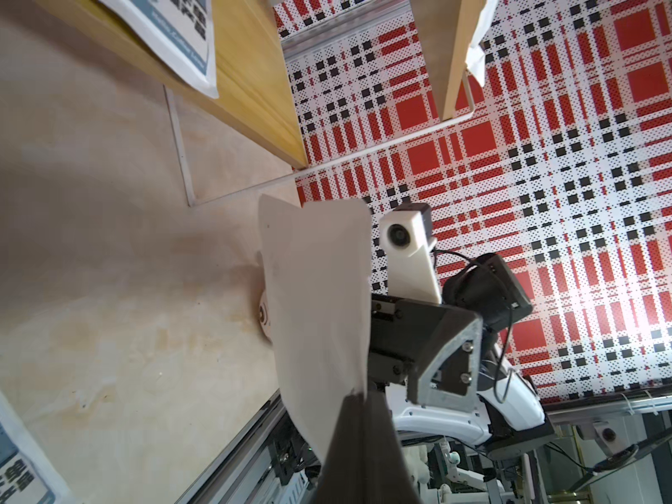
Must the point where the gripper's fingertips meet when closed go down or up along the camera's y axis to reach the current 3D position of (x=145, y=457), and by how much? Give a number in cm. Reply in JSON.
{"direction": "down", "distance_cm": 11.6}

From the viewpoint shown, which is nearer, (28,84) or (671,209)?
(28,84)

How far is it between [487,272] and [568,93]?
24.65 inches

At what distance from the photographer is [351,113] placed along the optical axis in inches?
29.91

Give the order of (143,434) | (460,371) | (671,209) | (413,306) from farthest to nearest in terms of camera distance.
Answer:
(671,209)
(143,434)
(413,306)
(460,371)

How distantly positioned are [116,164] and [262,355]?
11.49 inches

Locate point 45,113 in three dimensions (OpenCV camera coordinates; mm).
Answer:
(-239, -108, 258)

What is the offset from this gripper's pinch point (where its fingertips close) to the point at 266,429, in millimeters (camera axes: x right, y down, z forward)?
(-104, 183, 313)

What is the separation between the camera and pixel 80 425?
22.8 cm

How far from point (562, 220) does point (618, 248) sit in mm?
135

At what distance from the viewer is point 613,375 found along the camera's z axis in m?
0.617

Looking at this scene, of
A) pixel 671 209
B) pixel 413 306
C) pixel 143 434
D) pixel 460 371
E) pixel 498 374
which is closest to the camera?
pixel 460 371

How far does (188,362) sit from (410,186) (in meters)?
0.601

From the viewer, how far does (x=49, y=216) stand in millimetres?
242

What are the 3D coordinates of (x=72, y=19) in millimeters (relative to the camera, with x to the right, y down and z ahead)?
(-106, -89, 125)

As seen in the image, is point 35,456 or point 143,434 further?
point 143,434

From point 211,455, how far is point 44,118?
0.336 metres

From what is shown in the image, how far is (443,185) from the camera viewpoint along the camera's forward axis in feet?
2.303

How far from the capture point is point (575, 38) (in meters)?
0.601

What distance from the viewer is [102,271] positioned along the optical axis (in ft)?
0.879

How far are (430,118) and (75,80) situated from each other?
2.170ft

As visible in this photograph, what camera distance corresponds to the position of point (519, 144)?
0.647 metres

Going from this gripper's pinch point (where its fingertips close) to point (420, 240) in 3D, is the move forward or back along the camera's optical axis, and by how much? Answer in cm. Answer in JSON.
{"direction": "forward", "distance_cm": 13.3}

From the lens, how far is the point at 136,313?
286mm

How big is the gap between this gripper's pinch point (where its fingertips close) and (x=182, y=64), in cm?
18.2

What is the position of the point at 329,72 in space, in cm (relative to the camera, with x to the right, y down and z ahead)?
(-1.4, -45.8, 77.0)

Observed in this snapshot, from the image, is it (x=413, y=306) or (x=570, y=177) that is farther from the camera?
(x=570, y=177)
